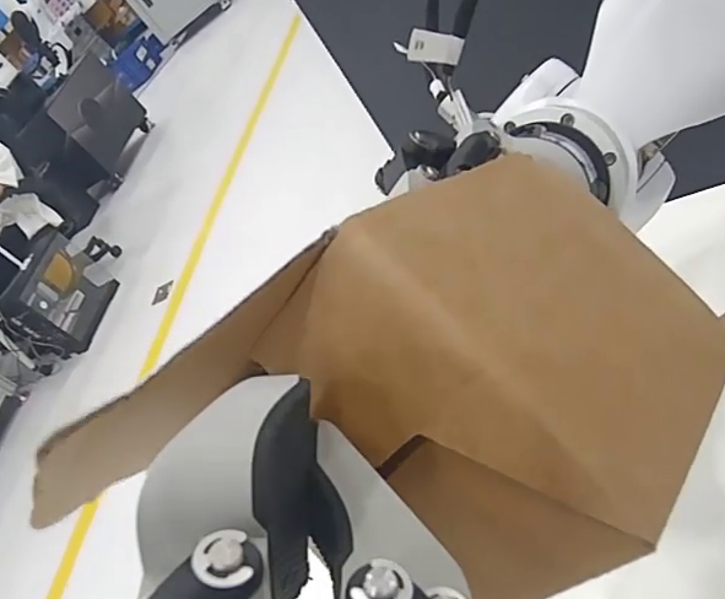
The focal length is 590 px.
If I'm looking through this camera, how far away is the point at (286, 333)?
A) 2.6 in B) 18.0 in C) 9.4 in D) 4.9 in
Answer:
D) 4.9 in
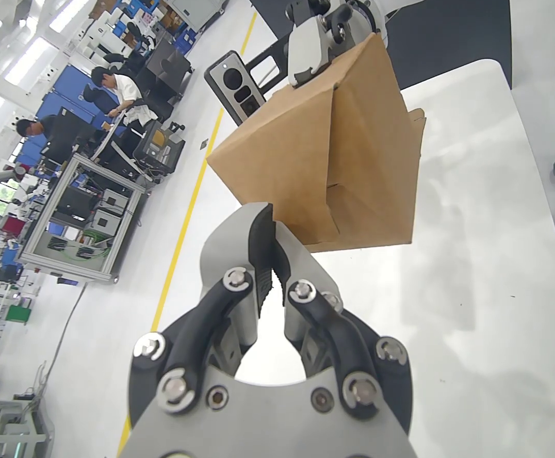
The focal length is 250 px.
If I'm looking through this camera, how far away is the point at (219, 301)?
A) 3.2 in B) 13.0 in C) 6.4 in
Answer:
A) 3.2 in
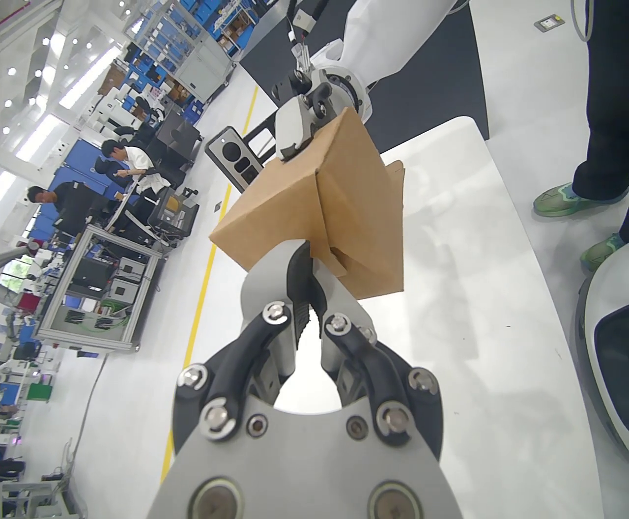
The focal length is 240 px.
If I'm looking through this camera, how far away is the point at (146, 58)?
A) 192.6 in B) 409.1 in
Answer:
A) 192.6 in
